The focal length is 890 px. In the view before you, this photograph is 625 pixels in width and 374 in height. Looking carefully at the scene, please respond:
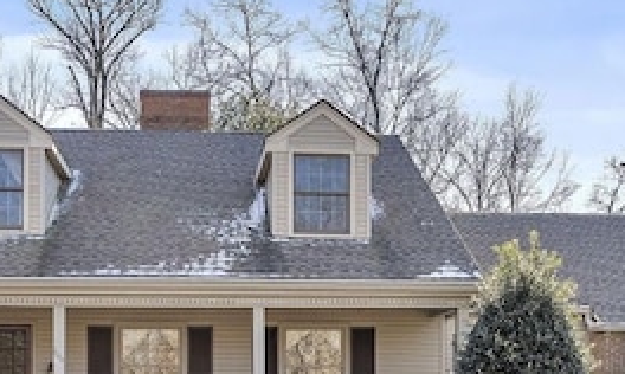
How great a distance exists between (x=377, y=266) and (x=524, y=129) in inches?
869

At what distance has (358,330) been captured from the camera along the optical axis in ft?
48.7

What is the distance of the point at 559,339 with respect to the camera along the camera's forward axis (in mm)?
11979

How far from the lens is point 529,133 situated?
34293 mm

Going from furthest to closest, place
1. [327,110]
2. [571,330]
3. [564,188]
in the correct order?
[564,188] → [327,110] → [571,330]

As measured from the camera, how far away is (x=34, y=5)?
30398 millimetres

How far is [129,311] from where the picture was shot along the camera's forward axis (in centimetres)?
1446

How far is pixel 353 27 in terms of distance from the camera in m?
31.1

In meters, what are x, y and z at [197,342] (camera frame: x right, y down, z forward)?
(-1.89, 2.57, 14.61)

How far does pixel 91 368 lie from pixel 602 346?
1000 centimetres

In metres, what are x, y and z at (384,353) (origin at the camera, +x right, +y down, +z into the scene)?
(1.22, 2.83, 14.91)

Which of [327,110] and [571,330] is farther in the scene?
[327,110]

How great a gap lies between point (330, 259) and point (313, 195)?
1.28 m

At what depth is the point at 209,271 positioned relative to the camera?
1340 centimetres

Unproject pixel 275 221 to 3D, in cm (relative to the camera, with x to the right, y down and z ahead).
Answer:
(-59, 57, 1454)

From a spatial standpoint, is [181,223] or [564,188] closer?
[181,223]

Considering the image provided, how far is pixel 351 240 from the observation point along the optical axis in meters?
14.4

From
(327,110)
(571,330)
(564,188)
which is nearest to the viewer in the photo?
(571,330)

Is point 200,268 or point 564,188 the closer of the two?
point 200,268

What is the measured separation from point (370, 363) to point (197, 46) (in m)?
19.8

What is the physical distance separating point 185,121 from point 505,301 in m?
9.26

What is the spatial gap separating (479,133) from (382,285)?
2219cm

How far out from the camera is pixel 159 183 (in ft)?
52.9
